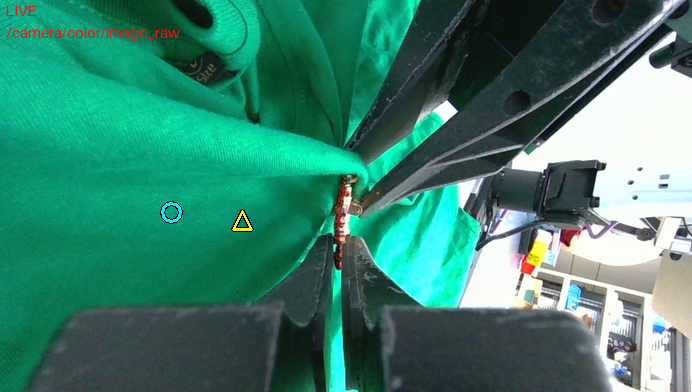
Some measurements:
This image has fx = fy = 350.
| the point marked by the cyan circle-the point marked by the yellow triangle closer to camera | the point marked by the cyan circle |
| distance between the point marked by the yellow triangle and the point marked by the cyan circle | 3.2 cm |
